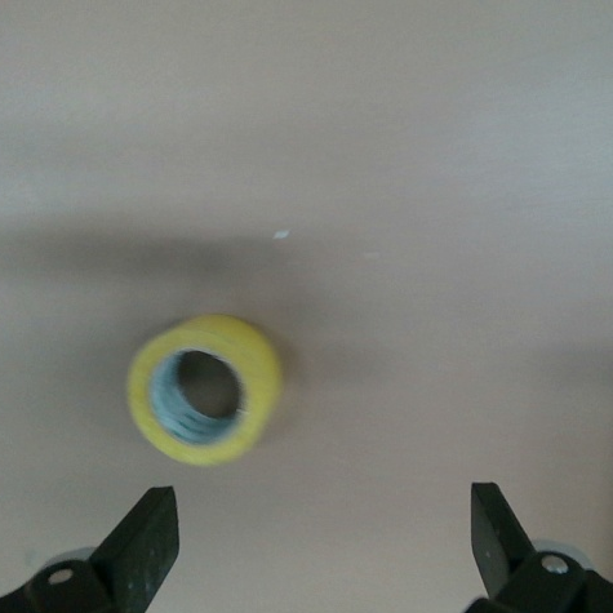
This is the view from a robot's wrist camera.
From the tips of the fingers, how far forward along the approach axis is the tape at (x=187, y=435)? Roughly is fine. About 21 centimeters
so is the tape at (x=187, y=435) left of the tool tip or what Yep
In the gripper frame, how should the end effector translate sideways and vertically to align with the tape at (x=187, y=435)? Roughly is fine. Left: 12 centimeters; down: 6 centimeters
